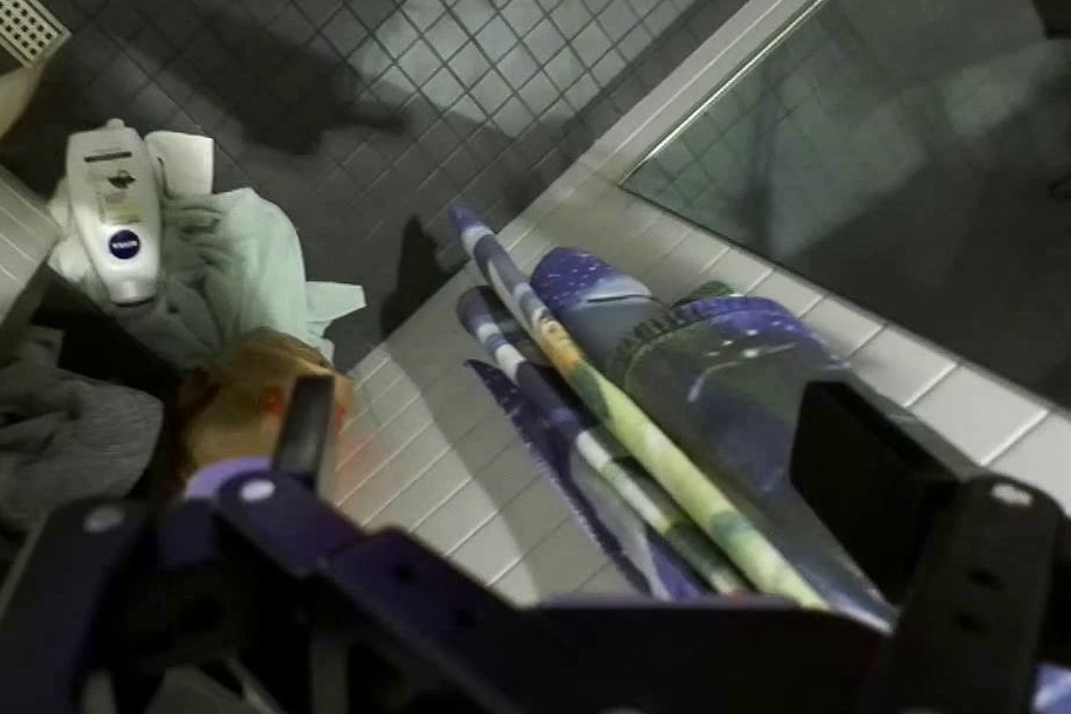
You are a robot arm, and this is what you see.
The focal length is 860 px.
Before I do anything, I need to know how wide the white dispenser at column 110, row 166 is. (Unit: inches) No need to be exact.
4 in
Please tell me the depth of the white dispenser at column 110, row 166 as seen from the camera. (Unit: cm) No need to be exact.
109 cm
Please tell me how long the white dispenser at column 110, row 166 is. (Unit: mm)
230 mm
